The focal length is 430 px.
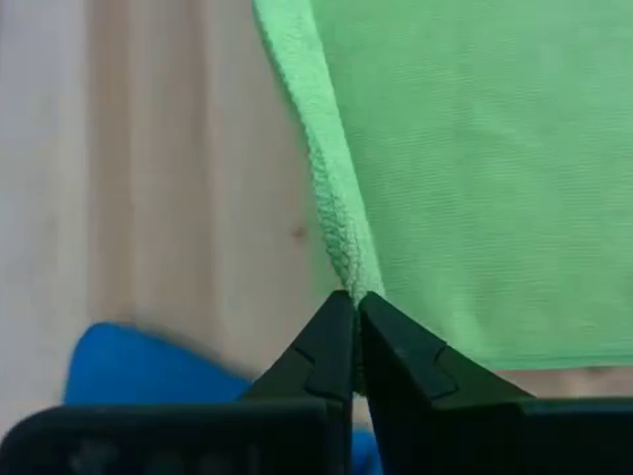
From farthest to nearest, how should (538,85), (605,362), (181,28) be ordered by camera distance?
(181,28) → (538,85) → (605,362)

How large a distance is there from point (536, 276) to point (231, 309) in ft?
0.405

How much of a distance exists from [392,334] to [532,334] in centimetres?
10.1

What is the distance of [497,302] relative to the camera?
0.527 ft

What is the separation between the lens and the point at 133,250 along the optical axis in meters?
0.204

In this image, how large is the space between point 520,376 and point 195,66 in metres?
0.198

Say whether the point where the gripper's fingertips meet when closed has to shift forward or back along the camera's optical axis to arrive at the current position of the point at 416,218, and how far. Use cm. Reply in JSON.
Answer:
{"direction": "forward", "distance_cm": 6.4}

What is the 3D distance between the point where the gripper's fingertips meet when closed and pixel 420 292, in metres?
0.066

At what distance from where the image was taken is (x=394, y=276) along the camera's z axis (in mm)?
172

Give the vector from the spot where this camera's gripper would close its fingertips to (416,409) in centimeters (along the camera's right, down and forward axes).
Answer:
(0.3, 0.8, -4.4)

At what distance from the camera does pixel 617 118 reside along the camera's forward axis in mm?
160

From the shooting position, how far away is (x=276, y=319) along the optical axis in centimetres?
18.2

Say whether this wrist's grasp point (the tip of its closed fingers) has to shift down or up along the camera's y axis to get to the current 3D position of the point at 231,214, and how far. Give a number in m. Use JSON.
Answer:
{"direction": "up", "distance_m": 0.029}

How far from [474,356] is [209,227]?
0.124 metres

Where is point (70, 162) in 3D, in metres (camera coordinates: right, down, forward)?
(-0.127, -0.038, 0.222)

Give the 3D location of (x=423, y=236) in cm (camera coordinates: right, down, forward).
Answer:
(4.3, 0.0, 17.1)

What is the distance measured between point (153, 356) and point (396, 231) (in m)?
0.116

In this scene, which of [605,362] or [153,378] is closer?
[605,362]

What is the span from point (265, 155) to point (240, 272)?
0.177 ft

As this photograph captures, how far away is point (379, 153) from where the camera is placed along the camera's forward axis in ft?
0.595

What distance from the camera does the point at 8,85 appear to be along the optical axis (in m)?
0.241

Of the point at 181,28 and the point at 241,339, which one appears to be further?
the point at 181,28

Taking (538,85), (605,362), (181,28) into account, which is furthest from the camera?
(181,28)

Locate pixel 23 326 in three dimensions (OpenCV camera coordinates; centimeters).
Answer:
(-14.6, 4.4, 21.4)

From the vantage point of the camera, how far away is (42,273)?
21.6 cm

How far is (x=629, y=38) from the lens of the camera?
163 millimetres

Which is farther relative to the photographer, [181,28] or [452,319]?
[181,28]
